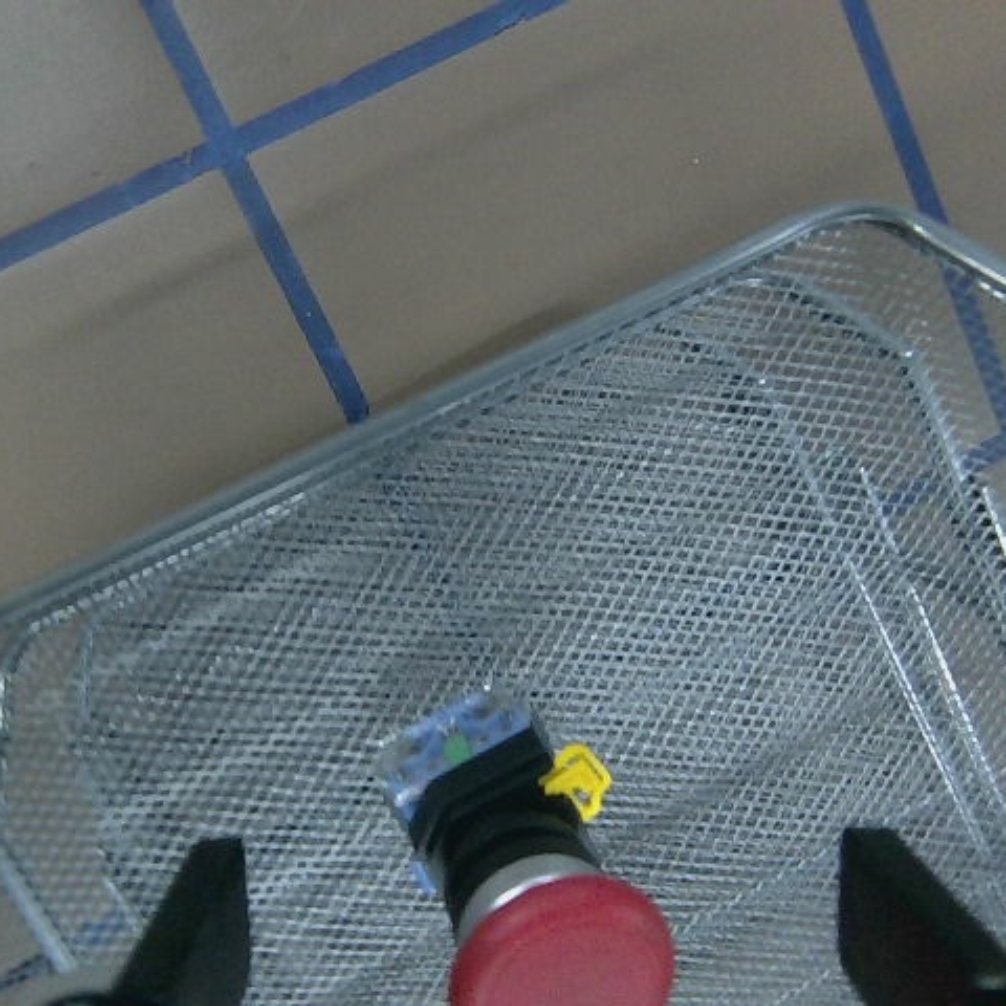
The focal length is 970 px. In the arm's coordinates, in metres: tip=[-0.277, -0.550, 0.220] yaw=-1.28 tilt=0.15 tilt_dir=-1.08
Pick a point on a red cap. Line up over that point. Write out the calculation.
Red cap: at (579, 942)
Where the gripper would land: (421, 621)
Offset right in the image ≈ 0.017 m
Offset up in the image ≈ -0.038 m
Image right, in the arm's axes = (cos(yaw), sin(yaw)) = (cos(-1.28), sin(-1.28)) = (0.287, -0.958)
Image up, in the arm's axes = (-sin(yaw), cos(yaw)) = (0.958, 0.287)
Move = offset right * image right + offset up * image up = 0.017 * (0.287, -0.958) + (-0.038) * (0.958, 0.287) = (-0.032, -0.027) m
Goal = tip + move = (-0.277, -0.550) + (-0.032, -0.027) = (-0.309, -0.577) m
Distance to move = sqrt((-0.032)^2 + (-0.027)^2) = 0.042 m
Lined up before moving (within 0.02 m)? 0.042 >= 0.02, so no
